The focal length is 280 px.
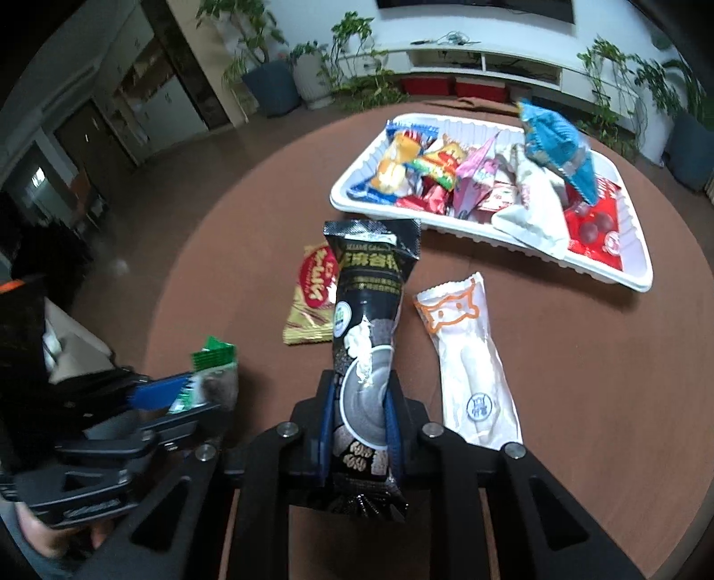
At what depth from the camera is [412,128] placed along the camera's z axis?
0.783ft

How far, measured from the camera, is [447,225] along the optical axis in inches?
6.91

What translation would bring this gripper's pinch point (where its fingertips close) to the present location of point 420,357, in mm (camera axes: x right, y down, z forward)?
(38, -6, 34)

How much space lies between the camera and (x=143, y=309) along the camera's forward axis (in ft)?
3.824

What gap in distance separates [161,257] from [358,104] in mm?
1664

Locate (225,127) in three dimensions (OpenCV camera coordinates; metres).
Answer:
(-1.446, -1.973, 2.268)

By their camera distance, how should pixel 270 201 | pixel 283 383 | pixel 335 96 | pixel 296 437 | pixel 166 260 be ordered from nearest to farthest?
pixel 296 437, pixel 283 383, pixel 270 201, pixel 166 260, pixel 335 96

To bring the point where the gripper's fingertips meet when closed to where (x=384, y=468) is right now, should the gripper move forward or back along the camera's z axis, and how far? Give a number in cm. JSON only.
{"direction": "back", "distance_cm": 4.7}

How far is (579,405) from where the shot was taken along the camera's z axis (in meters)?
0.116

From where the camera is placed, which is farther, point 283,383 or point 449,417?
point 283,383

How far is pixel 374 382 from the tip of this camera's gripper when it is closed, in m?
0.033

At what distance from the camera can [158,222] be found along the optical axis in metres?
1.601

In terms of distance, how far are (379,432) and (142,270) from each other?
191.4 cm

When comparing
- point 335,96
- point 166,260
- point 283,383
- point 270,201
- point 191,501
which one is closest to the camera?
point 191,501

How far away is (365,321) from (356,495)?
6.8cm

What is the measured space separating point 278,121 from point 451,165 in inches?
90.98

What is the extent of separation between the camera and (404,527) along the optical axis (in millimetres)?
113

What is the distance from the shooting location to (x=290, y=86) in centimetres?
164.6

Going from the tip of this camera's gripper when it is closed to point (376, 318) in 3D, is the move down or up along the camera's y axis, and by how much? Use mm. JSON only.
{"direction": "up", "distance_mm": 32}

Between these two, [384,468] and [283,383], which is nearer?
[384,468]

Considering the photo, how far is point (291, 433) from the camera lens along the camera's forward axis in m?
0.071

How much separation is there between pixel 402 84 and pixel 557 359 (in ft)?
6.960

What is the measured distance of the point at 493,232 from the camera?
0.529 ft

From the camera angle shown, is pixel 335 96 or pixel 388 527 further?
pixel 335 96

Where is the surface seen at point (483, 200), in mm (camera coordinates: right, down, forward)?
(101, -85, 189)

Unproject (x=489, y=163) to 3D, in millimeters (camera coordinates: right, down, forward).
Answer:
(114, -124, 191)

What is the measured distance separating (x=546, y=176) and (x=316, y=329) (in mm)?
206
